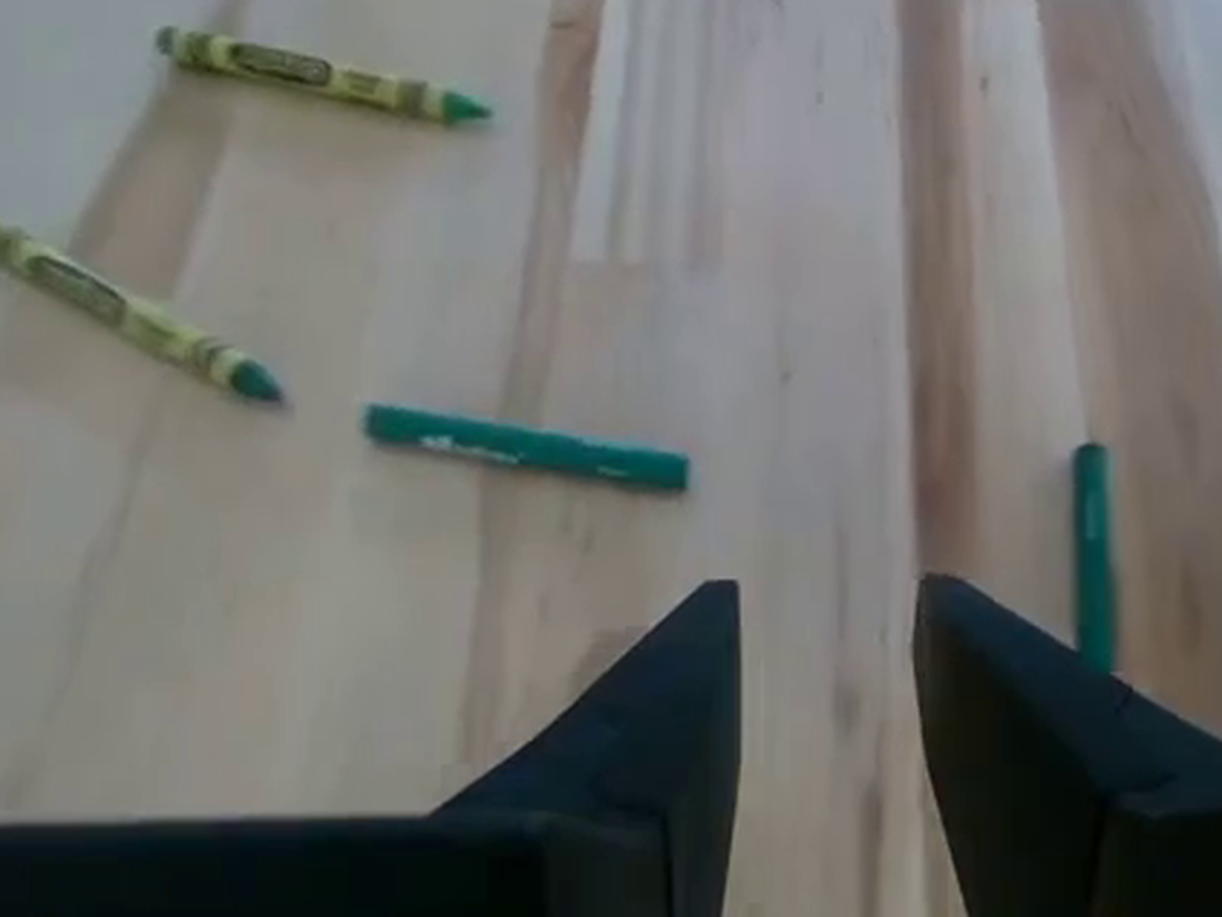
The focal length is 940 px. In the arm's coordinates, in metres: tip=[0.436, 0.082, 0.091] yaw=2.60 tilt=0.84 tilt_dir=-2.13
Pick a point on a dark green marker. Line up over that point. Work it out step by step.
Dark green marker: at (1093, 557)
Spot straight below the gripper: (773, 757)
Error right in the image ≈ 0.073 m
Error up in the image ≈ 0.043 m
Image right, in the arm's axes = (cos(yaw), sin(yaw)) = (cos(2.60), sin(2.60)) = (-0.857, 0.516)
Image up, in the arm's axes = (-sin(yaw), cos(yaw)) = (-0.516, -0.857)
Move = error right × image right + error up × image up = 0.073 × (-0.857, 0.516) + 0.043 × (-0.516, -0.857) = (-0.085, 0.001) m
Goal = tip + move = (0.436, 0.082) + (-0.085, 0.001) = (0.351, 0.083) m
Length of the move = √((-0.085)² + 0.001²) = 0.085 m
Lined up already (within 0.02 m)? 0.085 ≥ 0.02, so no
